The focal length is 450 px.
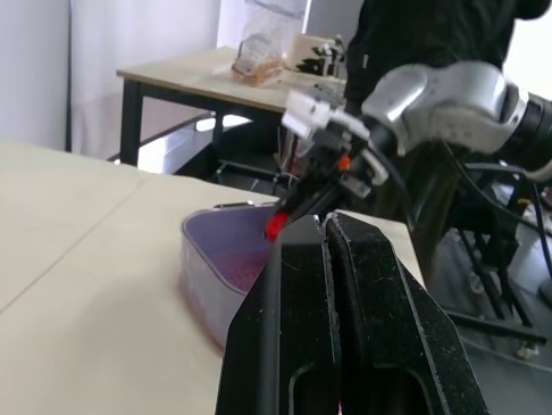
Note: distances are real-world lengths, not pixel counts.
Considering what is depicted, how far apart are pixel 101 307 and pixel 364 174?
259 mm

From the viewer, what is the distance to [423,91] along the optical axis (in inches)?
14.51

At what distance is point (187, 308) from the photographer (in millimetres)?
418

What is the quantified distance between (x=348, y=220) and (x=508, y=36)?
93.5 centimetres

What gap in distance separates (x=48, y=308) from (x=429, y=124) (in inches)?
14.26

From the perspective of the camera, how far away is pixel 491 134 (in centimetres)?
34.5

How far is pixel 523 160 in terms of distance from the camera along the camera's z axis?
1.157ft

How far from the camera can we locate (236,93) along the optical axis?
4.025 feet

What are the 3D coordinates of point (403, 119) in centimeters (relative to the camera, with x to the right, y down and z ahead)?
(10.6, -7.3, 36.8)

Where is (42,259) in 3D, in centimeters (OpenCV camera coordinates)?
(-23.3, 5.2, 44.9)

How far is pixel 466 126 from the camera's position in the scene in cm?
35.0

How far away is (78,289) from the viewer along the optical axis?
16.55 inches

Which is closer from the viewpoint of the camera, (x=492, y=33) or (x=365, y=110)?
(x=365, y=110)

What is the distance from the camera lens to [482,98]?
0.338 meters

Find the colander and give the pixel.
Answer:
[226,264]

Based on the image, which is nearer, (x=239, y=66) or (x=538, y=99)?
(x=538, y=99)

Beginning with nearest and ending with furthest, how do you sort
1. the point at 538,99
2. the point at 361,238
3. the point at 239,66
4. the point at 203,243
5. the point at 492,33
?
the point at 361,238
the point at 538,99
the point at 203,243
the point at 492,33
the point at 239,66

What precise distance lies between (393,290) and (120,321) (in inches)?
14.63
